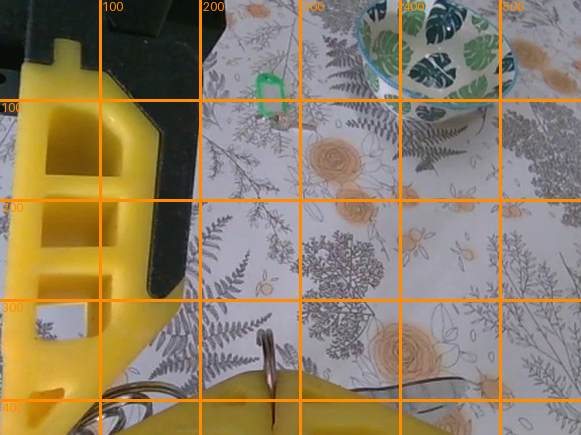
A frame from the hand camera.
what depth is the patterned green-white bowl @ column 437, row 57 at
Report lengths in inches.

17.4 inches

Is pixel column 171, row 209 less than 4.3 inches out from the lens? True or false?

True

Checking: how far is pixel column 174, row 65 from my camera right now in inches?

3.1 inches

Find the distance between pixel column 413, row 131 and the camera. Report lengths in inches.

16.4 inches

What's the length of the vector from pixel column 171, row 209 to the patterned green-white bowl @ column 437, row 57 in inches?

16.1 inches

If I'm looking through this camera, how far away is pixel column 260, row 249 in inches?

13.4 inches

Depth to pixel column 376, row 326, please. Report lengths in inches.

12.8 inches

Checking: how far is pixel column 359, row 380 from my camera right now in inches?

12.0 inches

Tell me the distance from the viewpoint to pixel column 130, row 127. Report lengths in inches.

3.0 inches

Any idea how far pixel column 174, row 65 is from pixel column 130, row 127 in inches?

0.5 inches

